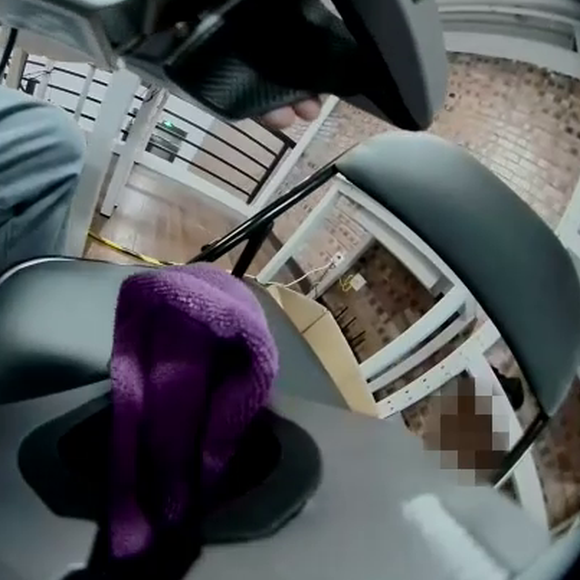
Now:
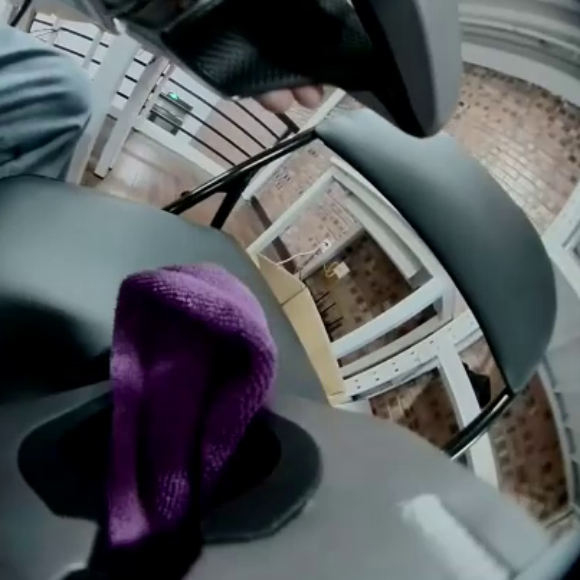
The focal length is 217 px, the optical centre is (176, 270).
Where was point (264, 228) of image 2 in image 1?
[275, 250]
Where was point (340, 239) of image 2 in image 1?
[352, 251]
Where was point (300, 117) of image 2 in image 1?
[294, 131]
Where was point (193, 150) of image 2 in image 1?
[191, 175]
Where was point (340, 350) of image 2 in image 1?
[369, 370]
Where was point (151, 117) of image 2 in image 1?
[148, 148]
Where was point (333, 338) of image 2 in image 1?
[360, 359]
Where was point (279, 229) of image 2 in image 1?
[291, 249]
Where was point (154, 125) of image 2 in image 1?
[152, 156]
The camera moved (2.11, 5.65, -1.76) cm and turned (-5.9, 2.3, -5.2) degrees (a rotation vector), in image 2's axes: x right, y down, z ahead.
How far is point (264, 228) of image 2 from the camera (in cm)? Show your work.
Match in image 1: (275, 250)
Lens distortion: small
Without the rotation = (275, 250) rotated by (5.9, -2.3, 5.2) degrees = (268, 236)
Parallax in y = 236 - 228 = 8 px, too small to triangulate
Depth: about 204.8 cm
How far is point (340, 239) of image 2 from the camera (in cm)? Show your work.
Match in image 1: (352, 251)
Lens distortion: too large to triangulate
Depth: about 126.5 cm
